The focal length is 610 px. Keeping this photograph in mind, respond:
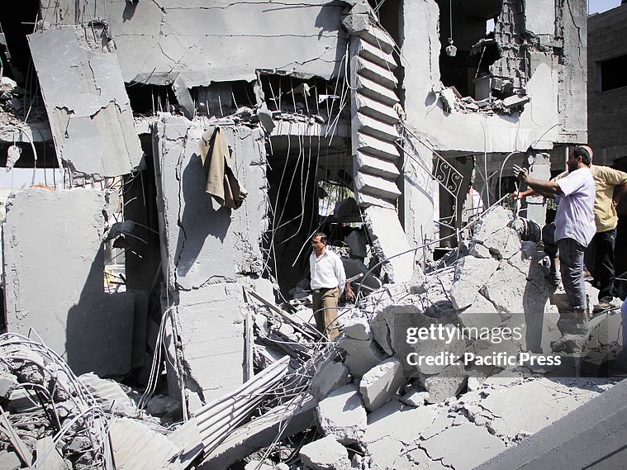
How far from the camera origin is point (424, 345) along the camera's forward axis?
4.81 m

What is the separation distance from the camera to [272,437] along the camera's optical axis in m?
5.80

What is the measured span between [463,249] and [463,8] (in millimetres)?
9931

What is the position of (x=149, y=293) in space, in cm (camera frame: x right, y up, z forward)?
(-232, -83, 860)

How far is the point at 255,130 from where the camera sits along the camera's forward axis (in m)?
7.56

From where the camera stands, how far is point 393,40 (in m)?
10.9

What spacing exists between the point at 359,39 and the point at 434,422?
6.94 m

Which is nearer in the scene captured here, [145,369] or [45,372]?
[45,372]

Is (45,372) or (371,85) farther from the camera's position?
(371,85)

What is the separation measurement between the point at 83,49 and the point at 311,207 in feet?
17.4

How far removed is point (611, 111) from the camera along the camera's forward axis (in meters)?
15.4

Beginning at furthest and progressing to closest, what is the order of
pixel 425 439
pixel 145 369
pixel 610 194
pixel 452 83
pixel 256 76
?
pixel 452 83 → pixel 256 76 → pixel 145 369 → pixel 610 194 → pixel 425 439

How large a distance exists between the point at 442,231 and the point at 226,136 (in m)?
6.05

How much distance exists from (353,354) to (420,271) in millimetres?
2294

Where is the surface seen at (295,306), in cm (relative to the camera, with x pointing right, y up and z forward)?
(-26, -102, 858)

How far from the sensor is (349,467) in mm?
4622

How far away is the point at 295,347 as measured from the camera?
6.89 meters

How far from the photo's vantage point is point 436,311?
4.83 m

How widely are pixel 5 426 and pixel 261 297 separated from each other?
3.31 m

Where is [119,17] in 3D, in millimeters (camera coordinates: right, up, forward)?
(-2903, 3245, 9161)

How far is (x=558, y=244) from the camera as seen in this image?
4745mm

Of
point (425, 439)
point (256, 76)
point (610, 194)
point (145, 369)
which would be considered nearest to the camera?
point (425, 439)

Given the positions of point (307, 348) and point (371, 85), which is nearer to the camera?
point (307, 348)
